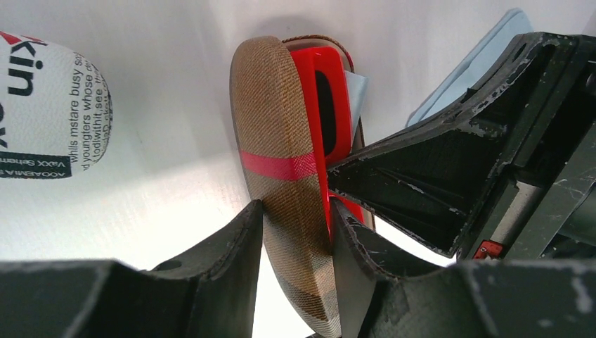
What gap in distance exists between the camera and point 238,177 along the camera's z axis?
0.192 m

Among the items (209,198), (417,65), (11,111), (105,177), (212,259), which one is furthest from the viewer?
(417,65)

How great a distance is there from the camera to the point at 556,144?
0.114m

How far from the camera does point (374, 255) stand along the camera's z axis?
3.15 inches

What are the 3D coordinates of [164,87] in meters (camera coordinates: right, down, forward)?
(-0.074, -0.045, 0.163)

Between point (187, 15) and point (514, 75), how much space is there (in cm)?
15.3

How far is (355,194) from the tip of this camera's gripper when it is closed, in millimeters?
42

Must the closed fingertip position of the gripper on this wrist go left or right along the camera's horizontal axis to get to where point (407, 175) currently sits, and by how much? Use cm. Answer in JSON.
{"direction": "right", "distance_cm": 5.7}

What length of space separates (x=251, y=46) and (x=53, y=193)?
0.431 ft

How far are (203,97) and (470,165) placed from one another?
14.2 centimetres

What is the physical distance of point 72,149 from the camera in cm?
13.1

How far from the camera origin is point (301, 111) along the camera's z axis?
0.121 meters

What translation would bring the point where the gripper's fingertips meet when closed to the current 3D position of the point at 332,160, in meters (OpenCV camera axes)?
(0.021, -0.023, 0.026)

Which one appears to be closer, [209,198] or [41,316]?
[41,316]

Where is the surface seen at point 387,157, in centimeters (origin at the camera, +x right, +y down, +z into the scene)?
(4.5, -0.7, 15.6)

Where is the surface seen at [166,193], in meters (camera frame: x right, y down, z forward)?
(-0.079, 0.013, 0.179)

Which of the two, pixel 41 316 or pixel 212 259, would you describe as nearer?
pixel 41 316

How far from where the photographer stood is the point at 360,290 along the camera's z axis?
0.072m

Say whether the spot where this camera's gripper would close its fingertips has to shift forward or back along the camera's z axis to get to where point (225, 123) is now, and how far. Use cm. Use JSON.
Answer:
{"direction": "forward", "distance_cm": 3.0}

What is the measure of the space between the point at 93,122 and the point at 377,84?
0.166 metres

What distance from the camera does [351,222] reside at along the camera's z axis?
10.9cm

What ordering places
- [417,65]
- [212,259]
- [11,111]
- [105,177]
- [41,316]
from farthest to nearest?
[417,65], [105,177], [11,111], [212,259], [41,316]

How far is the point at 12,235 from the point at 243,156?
13.0 cm

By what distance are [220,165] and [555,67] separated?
0.535ft

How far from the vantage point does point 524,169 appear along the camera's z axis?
0.120 m

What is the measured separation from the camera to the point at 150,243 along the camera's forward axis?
0.184m

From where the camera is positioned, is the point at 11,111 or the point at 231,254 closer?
the point at 231,254
